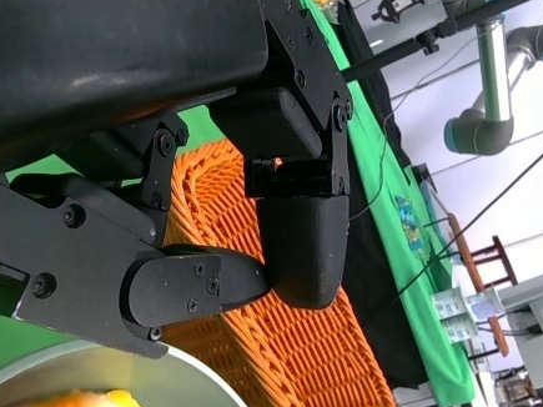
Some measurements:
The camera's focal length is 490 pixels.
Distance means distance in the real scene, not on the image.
**How far is it from the point at (x=446, y=265) over to the point at (x=446, y=337)? No need to be exact.**
roughly 0.23 m

**Between the point at (x=517, y=166) and the point at (x=467, y=111), what's the distance? No need to be exact.**
roughly 0.54 m

**From this vantage point, how far off is the point at (x=446, y=265)? No need to be exact.**
roughly 1.12 m

**Camera distance of the point at (x=446, y=337)? No need to be exact.**
roughly 0.93 m

**At what distance from the camera does the point at (x=264, y=300) appear? No need to be exact.**
roughly 0.42 m

**Quick one: the point at (x=469, y=272) or the point at (x=467, y=111), which is farther out from the camera?**
the point at (x=467, y=111)

**How far away does the point at (x=322, y=368) sit from the point where this was shot? No need to be exact.**
roughly 0.43 m

**What's the camera depth reading for the point at (x=517, y=166)? No need to be exact.**
roughly 1.83 m

